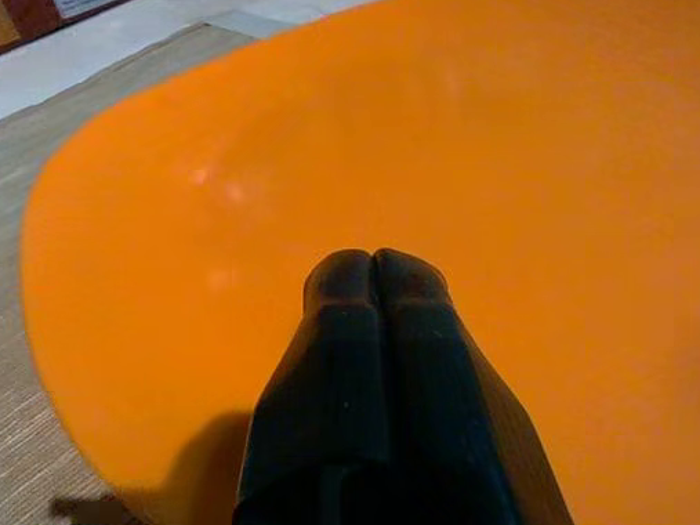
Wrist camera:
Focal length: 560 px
Question: What depth does the camera see the spot at pixel (100, 32) at, in m?
Answer: 0.377 meters

Question: Give the 3D distance separating the spot at pixel (8, 386) and the spot at pixel (18, 376). In m, please.
Answer: 0.003 meters

Question: depth from camera for the spot at pixel (29, 102)
In m, please.
Answer: 0.316 meters

Question: From the camera's point of view, which is nearer: the spot at pixel (167, 462) or the spot at pixel (8, 386)?
Answer: the spot at pixel (167, 462)

Question: How far are the spot at pixel (100, 32) and the spot at pixel (167, 462) from each other, in m?
Answer: 0.359 meters

Question: Tell me the distance from the camera to the spot at pixel (109, 36). In m, please.
Answer: 0.369 meters

Question: In terms of distance to the camera, which is greater: the spot at pixel (39, 104) or the spot at pixel (18, 376)?
Answer: the spot at pixel (39, 104)

